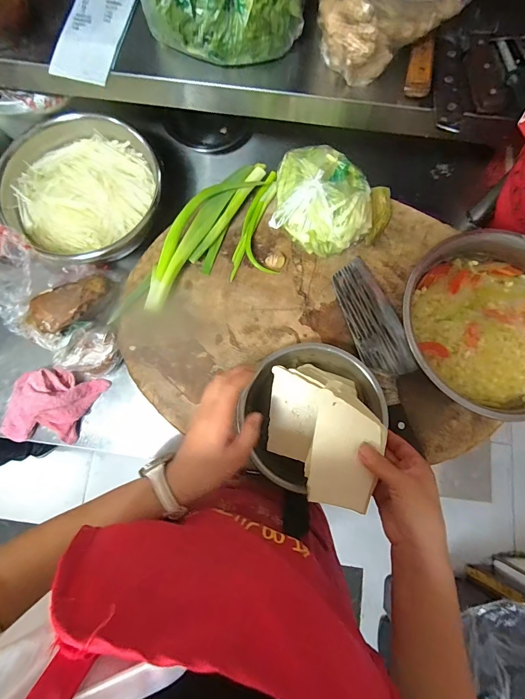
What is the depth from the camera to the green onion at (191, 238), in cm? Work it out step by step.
Opposite edges: (263, 164), (144, 307)
Real size parallel to the image plane: about 27.8 cm
Size in pixels = sqrt((263 - 144)^2 + (307 - 164)^2) = 186 px
Focal length: about 350 px
Distance from the camera = focal length * real size / size in pixels = 350 * 27.8 / 186 = 52.3 cm
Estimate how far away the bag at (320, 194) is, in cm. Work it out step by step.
Opposite edges: (320, 145), (320, 257)
Real size parallel to the image plane: about 16.4 cm
Size in pixels = 257 - 145 = 112 px
Distance from the camera = focal length * real size / size in pixels = 350 * 16.4 / 112 = 51.2 cm
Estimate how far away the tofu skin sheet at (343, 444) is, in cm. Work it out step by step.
Opposite edges: (357, 399), (331, 505)
Real size parallel to the image plane: about 11.7 cm
Size in pixels = sqrt((357 - 331)^2 + (505 - 399)^2) = 109 px
Distance from the camera = focal length * real size / size in pixels = 350 * 11.7 / 109 = 37.6 cm
